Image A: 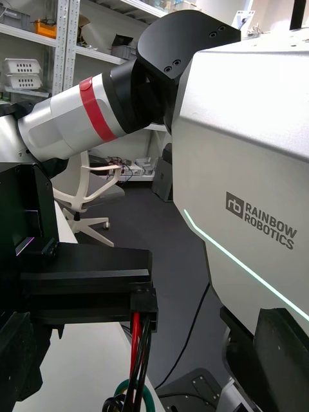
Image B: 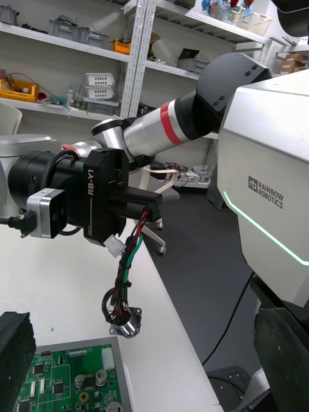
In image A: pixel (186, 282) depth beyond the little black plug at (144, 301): 188.4cm
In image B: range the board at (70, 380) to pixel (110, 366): 4.8cm
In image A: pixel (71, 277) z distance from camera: 11.0cm
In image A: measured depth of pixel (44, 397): 39.4cm
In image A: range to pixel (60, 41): 227.3cm
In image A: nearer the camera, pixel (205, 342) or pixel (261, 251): pixel (261, 251)
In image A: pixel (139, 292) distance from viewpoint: 11.1cm
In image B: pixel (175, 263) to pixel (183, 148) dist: 207.0cm
